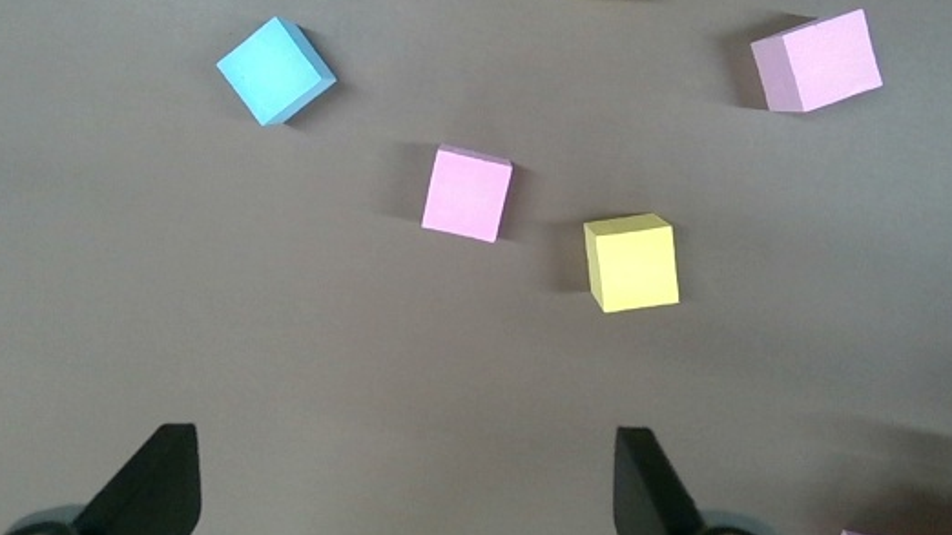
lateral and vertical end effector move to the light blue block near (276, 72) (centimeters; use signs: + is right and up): (-12.4, 12.6)
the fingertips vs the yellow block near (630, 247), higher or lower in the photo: lower
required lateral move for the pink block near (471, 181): right
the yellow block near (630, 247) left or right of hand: right
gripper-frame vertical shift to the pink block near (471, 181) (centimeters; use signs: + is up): 4.2
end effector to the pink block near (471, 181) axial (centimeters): 39.2
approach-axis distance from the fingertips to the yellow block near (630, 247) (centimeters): 38.9
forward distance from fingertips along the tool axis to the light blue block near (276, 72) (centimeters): 39.1
